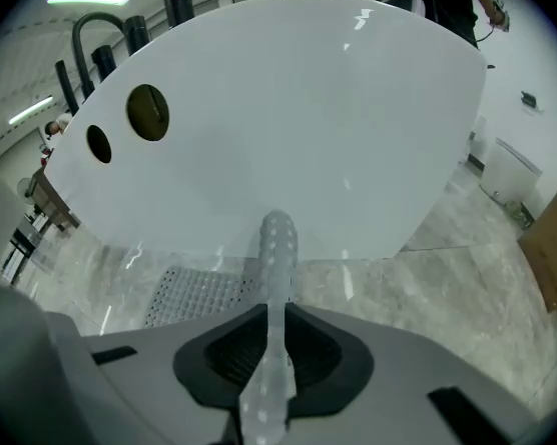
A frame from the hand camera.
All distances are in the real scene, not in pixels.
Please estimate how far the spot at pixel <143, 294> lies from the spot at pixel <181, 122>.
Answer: Straight line: 57.9 centimetres.
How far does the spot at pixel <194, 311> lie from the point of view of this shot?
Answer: 37.3 centimetres.
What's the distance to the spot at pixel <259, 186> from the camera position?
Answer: Its depth is about 28.5 centimetres.
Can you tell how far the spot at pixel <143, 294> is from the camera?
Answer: The camera is 40.6 centimetres from the spot at pixel <143, 294>.
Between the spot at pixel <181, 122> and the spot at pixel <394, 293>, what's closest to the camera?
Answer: The spot at pixel <181, 122> is closer to the camera.
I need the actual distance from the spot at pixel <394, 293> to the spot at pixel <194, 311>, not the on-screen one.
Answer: Looks like 59.9 centimetres.
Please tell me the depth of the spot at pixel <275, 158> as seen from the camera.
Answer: I'd estimate 24.2 centimetres.
